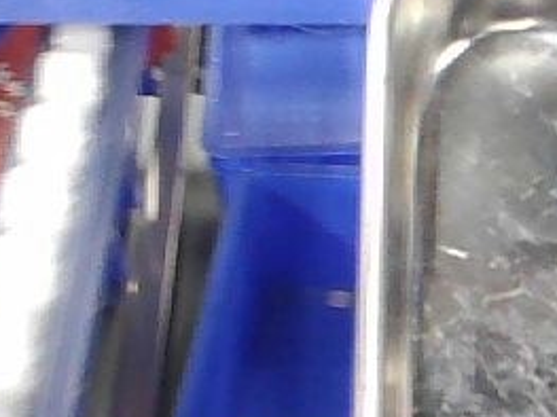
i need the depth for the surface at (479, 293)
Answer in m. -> 0.155 m
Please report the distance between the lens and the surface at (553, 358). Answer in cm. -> 15.3 cm
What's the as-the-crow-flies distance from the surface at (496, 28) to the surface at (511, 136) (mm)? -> 37 mm
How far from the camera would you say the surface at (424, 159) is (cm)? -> 18.3 cm
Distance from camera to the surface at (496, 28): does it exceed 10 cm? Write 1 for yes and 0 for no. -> 1
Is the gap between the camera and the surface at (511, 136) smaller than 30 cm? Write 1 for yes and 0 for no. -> 1
